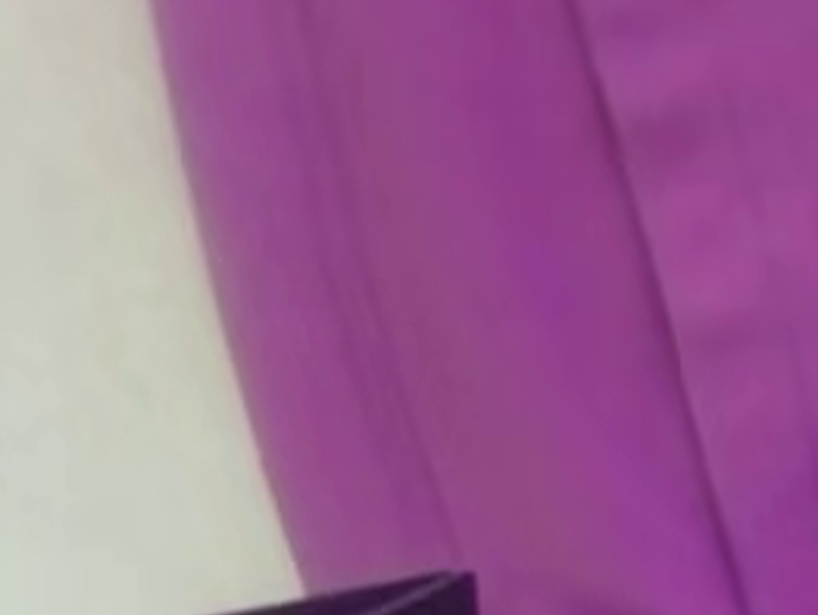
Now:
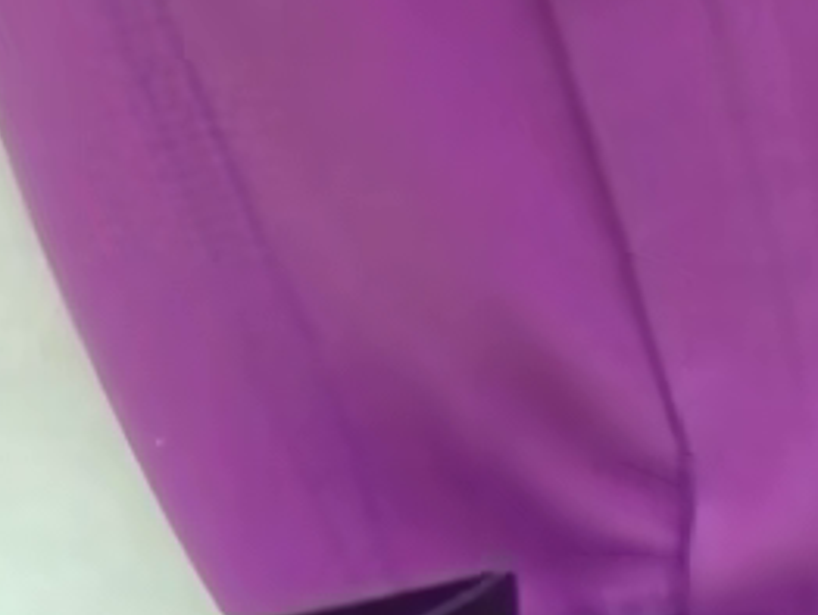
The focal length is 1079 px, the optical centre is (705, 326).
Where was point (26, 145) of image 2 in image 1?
[282, 431]
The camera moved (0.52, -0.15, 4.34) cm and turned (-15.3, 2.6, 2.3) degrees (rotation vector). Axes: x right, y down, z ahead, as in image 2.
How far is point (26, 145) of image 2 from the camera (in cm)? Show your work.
Match in image 1: (282, 431)
Lens distortion: too large to triangulate
Estimated depth ≈ 9.6 cm
